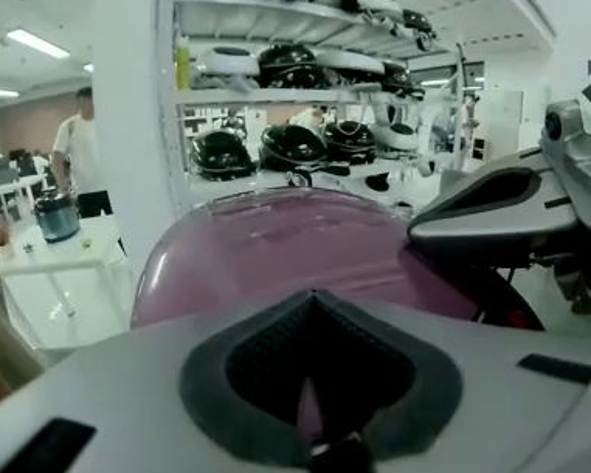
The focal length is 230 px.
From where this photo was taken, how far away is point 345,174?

Approximately 110.9 centimeters.

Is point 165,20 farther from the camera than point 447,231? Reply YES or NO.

YES

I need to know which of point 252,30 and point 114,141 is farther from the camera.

Point 252,30 is deeper.

